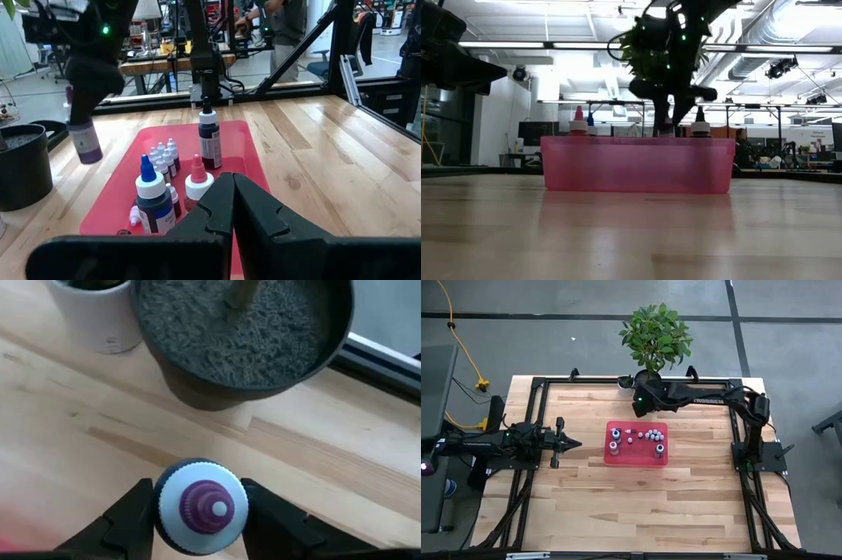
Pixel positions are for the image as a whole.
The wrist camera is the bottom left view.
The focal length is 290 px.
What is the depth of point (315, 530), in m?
0.07
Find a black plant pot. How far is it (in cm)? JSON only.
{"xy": [238, 342], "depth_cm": 16.0}
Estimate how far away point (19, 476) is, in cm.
21.8
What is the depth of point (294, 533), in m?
0.07
